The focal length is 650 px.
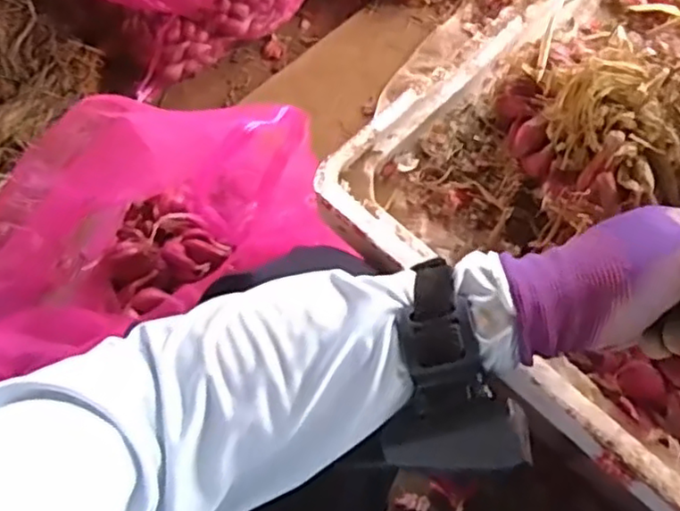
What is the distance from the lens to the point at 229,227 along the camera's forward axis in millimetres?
698

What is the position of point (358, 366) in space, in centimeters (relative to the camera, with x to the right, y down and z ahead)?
(1.1, 5.0, 32.6)

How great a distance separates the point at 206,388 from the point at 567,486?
0.547 meters

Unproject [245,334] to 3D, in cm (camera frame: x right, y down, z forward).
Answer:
(-4.3, 3.5, 33.4)

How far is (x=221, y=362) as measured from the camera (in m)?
0.330

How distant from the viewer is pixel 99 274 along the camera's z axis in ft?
2.329

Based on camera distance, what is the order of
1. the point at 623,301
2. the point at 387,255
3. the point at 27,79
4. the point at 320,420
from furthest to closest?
the point at 27,79
the point at 387,255
the point at 320,420
the point at 623,301

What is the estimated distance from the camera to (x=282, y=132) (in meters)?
0.656

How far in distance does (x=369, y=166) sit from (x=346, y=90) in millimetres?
656

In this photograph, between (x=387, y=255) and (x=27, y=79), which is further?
(x=27, y=79)

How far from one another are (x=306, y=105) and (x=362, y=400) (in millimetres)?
831

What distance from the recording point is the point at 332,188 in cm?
46.5

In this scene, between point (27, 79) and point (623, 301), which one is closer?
point (623, 301)

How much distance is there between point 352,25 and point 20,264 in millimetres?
625

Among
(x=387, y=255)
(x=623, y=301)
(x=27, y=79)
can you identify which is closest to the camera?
(x=623, y=301)

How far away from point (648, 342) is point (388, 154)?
23.7 centimetres

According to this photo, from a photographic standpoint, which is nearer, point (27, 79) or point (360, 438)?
point (360, 438)

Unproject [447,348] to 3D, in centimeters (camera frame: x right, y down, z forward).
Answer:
(5.4, 4.2, 31.8)

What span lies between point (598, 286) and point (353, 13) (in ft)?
2.953

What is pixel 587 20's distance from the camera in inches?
21.79

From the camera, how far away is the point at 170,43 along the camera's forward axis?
39.92 inches

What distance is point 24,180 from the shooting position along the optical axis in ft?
2.194

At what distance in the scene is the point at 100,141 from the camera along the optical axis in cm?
65.0
